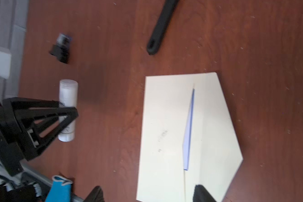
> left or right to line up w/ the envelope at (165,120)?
right
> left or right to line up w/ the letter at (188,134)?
right
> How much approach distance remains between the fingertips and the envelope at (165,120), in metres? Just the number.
0.171
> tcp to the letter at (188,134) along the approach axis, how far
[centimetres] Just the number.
14.2
